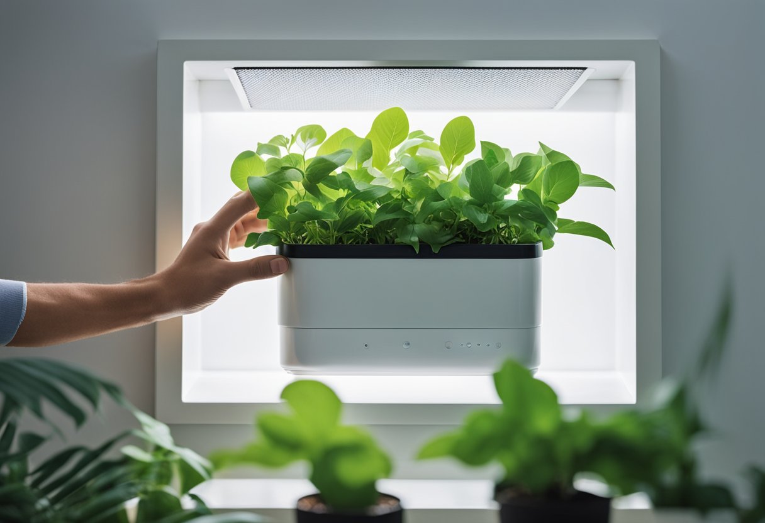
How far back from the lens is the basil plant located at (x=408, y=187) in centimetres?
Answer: 102.3
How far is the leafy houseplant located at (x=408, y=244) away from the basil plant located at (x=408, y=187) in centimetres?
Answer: 6.6
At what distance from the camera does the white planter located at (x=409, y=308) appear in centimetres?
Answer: 105.3
